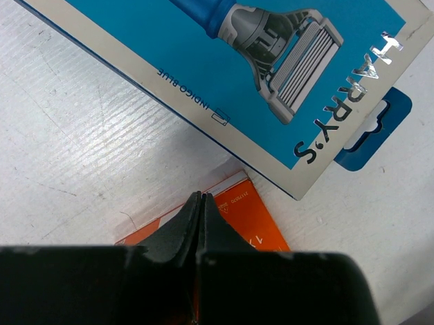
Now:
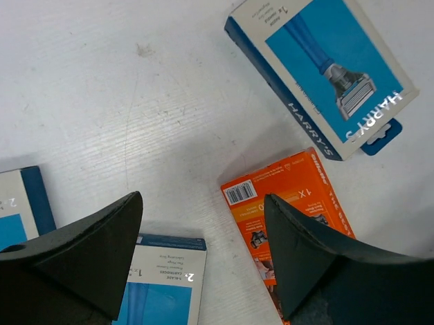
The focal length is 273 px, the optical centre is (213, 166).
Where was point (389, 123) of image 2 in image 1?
[384, 100]
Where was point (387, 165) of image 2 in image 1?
[393, 165]
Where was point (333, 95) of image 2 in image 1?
[251, 77]
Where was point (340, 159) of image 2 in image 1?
[293, 198]
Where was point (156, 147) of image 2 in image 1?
out of view
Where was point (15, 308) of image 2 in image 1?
on the gripper
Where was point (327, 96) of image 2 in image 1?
[237, 82]
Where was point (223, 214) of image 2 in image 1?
hidden
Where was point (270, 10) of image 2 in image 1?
out of view
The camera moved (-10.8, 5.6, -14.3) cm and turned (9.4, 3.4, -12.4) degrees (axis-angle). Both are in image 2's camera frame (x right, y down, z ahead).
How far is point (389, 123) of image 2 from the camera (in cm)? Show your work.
Same point in image 1: (384, 100)
Lens distortion: small
Corrected for the turn = (384, 100) rotated by (-9.4, -3.4, 12.4) degrees = (365, 181)
Disparity in y = 181 - 123 = 58 px
Pixels from centre = 181 - 166 = 15 px
Depth = (focal length × move down - pixels from centre × move ahead) / disparity = (273 × 5.6 - 15 × (-14.3)) / 58 = (1528.8 - (-214.5)) / 58 = 1743.3 / 58 = 30.1 cm
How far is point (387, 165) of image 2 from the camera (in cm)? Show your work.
Same point in image 1: (393, 165)
Lens distortion: small
Corrected for the turn = (393, 165) rotated by (-9.4, -3.4, 12.4) degrees = (366, 246)
Disparity in y = 246 - 165 = 81 px
Pixels from centre = 246 - 166 = 80 px
Depth = (focal length × move down - pixels from centre × move ahead) / disparity = (273 × 5.6 - 80 × (-14.3)) / 81 = (1528.8 - (-1144)) / 81 = 2672.8 / 81 = 33.0 cm
